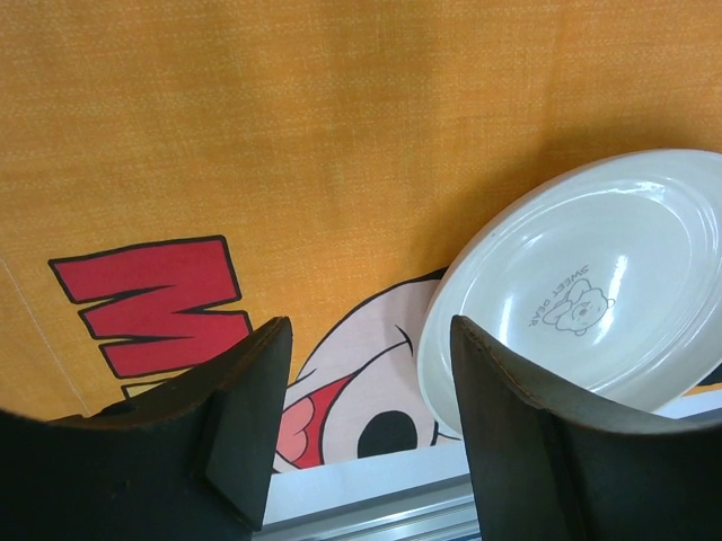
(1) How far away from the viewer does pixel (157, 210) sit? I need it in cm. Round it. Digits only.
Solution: 18
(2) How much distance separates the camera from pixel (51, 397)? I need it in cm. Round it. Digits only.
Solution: 23
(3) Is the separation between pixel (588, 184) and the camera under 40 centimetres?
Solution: Yep.
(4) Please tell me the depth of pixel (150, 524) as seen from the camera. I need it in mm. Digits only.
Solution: 62
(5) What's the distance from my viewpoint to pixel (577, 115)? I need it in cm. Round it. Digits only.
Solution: 19
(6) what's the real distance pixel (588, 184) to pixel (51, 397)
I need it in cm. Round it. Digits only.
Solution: 28
